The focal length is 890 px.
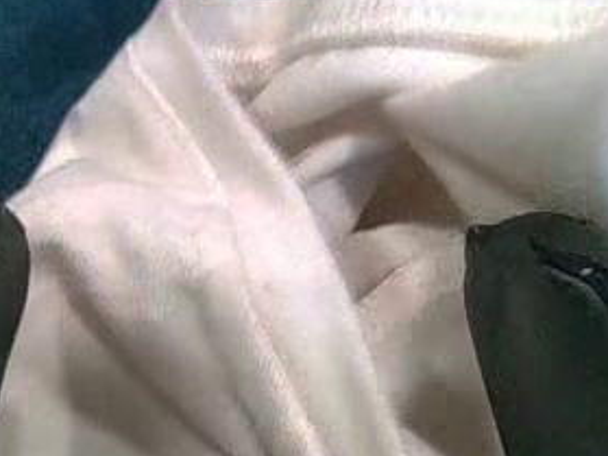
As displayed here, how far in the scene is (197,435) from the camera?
11.5 cm

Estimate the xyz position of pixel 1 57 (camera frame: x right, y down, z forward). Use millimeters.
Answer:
(-54, -30, 150)

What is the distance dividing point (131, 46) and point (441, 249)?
0.062 m

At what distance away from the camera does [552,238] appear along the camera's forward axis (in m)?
0.091

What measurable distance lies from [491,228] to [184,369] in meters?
0.042

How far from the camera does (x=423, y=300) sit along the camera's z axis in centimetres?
11.8

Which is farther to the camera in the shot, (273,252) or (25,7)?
(25,7)

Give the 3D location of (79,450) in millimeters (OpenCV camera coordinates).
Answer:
(-32, 32, 125)

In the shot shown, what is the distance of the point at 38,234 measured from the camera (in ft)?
0.417

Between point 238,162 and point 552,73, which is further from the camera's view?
point 238,162

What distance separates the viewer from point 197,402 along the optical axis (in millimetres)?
112

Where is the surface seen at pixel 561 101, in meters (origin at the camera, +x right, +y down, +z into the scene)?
(0.026, -0.013, 0.095)

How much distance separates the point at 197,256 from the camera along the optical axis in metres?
0.112

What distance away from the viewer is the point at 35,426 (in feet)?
0.413

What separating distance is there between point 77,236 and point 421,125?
0.163ft

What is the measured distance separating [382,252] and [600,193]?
0.124 feet

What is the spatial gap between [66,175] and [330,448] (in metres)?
0.061

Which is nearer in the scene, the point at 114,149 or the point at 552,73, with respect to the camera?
the point at 552,73

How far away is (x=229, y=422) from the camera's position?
11.0cm

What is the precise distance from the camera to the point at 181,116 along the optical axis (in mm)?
135

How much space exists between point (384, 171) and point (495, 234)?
0.035 m
